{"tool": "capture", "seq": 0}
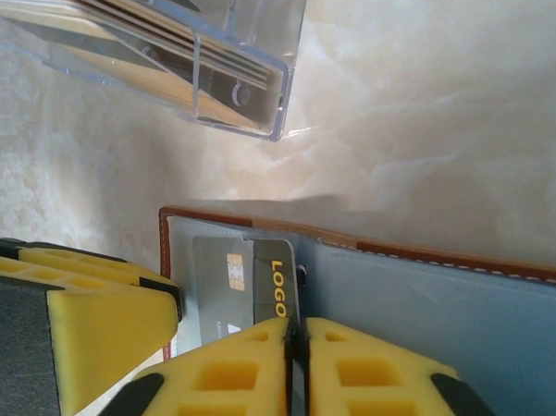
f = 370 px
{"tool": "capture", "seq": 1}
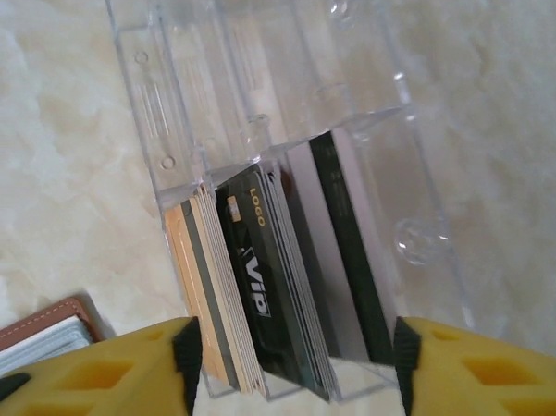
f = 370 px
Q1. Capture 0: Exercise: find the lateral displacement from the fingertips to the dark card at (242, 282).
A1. Left 1.5 cm.

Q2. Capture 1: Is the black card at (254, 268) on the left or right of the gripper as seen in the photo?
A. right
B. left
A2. B

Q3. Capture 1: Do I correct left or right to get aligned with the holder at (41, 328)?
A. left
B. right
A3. A

